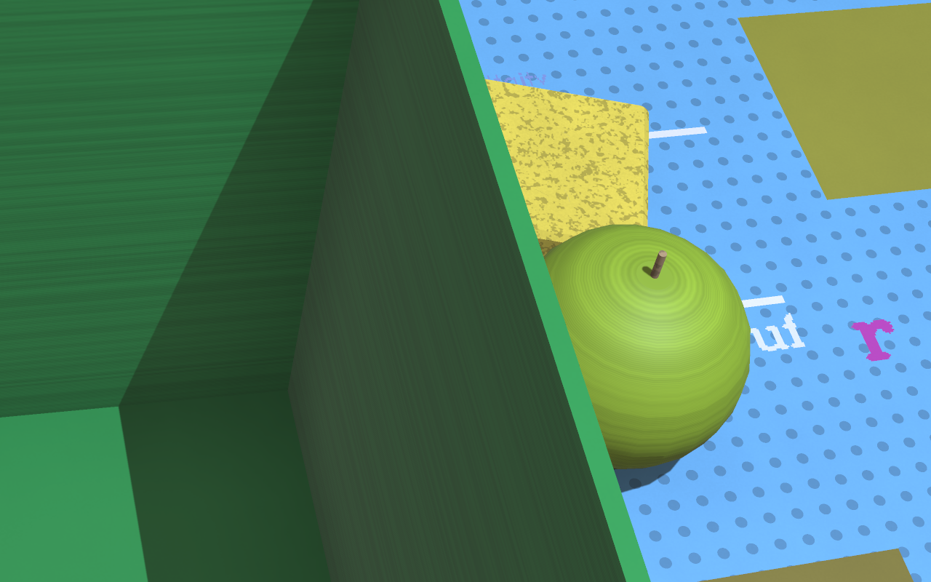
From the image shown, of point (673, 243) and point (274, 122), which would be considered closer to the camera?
point (274, 122)

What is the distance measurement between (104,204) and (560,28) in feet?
0.871

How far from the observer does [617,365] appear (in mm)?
606

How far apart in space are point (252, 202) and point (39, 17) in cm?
9.5

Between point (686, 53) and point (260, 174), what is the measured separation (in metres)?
0.263

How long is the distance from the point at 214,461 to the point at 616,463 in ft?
0.396

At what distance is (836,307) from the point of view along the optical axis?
2.345 feet

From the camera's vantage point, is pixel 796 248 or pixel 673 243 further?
pixel 796 248

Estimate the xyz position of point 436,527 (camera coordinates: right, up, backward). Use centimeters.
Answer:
(-0.7, -5.6, -49.0)

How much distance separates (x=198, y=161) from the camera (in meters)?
0.555

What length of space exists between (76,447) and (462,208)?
8.62 inches

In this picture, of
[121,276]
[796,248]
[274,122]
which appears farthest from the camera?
[796,248]

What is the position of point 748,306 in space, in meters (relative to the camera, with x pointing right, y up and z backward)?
(0.096, -0.005, -0.708)

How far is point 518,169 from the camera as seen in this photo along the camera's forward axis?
2.229 feet

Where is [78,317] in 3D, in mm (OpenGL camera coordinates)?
(-110, -8, -596)

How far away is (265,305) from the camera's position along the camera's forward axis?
24.11 inches

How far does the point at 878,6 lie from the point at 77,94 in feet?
1.299

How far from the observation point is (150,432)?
63.1cm

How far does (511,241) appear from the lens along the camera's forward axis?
16.41 inches

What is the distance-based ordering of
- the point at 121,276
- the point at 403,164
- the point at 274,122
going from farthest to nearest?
the point at 121,276
the point at 274,122
the point at 403,164

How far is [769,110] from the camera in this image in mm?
770

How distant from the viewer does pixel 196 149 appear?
551mm
